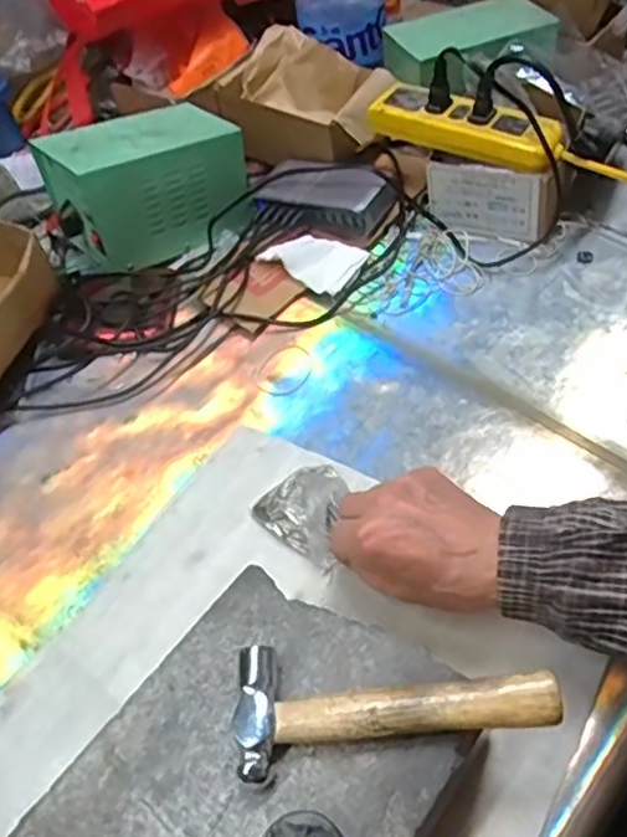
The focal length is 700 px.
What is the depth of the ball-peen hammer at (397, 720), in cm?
33.6
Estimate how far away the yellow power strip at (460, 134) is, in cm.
63.9
